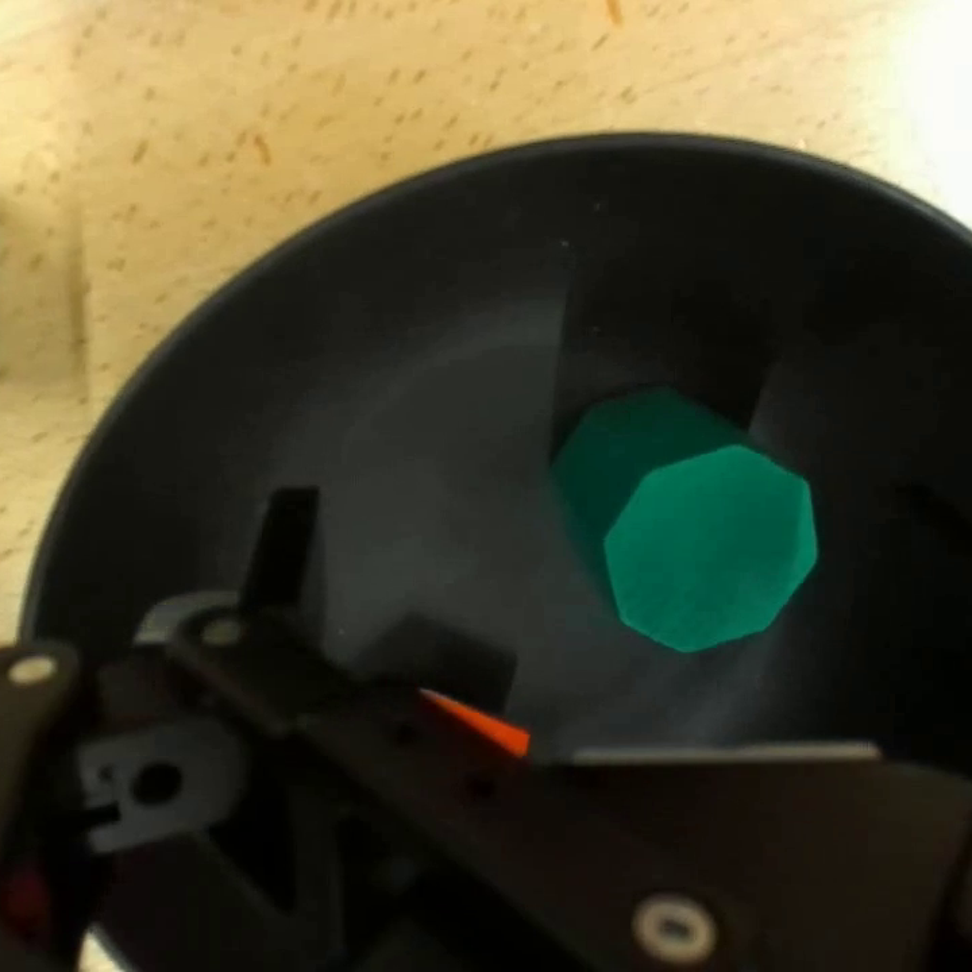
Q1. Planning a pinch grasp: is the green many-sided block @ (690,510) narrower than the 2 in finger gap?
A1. Yes

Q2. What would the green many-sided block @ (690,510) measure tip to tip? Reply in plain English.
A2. It measures roughly 2.0 in.

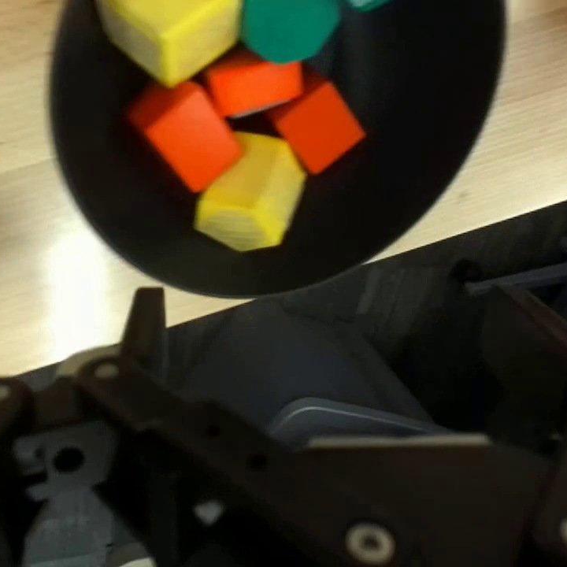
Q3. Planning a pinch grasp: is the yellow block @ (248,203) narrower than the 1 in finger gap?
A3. No

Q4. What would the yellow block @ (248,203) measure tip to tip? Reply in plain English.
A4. It measures roughly 2.1 in.

